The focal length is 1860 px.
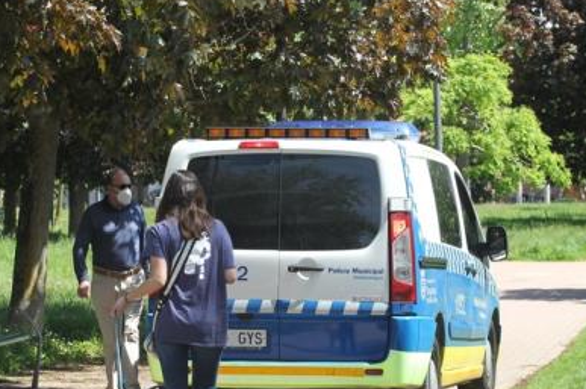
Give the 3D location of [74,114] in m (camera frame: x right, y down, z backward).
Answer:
(-2.07, -0.76, -17.65)

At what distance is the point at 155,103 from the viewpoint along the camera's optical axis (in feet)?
56.4

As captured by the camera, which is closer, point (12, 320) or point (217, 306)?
point (217, 306)

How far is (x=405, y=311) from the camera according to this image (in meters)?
12.8

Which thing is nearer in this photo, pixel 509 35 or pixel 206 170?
pixel 206 170

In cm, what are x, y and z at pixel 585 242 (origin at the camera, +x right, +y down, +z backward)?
(724, 120, -4623)

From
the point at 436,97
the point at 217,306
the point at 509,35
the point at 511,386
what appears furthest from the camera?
the point at 509,35

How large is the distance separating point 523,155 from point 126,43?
4367 centimetres

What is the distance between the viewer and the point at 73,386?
664 inches

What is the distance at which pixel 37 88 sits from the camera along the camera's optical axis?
14.0 metres

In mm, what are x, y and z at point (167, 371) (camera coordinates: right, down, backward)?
(-676, 953, -9962)

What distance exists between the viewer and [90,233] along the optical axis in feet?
49.4

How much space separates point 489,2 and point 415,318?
5703cm

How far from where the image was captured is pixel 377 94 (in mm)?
21322

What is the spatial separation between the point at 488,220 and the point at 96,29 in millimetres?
49768

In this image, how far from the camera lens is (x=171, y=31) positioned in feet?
53.9

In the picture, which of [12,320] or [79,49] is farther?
[12,320]

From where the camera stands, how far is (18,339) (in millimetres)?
16036

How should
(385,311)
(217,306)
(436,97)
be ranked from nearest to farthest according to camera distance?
(217,306)
(385,311)
(436,97)

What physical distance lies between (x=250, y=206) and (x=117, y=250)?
2.44 metres

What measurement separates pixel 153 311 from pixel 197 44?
4683 mm

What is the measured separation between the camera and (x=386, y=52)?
2099 centimetres

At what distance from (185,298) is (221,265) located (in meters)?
0.28
